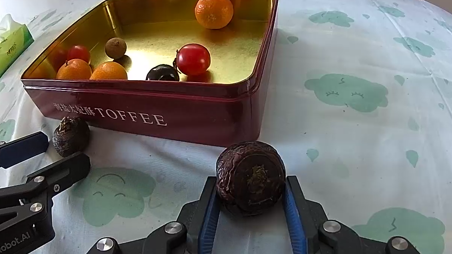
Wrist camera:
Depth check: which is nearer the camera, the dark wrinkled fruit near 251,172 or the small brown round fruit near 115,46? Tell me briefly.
Looks like the dark wrinkled fruit.
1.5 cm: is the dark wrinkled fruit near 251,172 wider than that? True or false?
True
